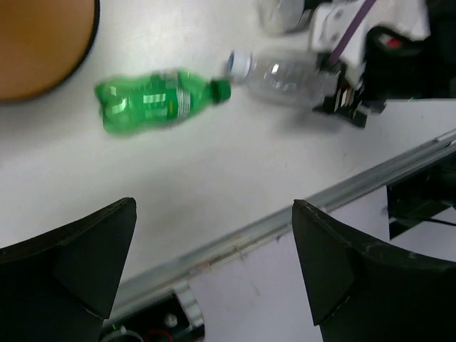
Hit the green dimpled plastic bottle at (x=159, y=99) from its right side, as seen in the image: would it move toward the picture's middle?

no

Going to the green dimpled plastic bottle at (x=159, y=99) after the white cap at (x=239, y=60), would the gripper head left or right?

left

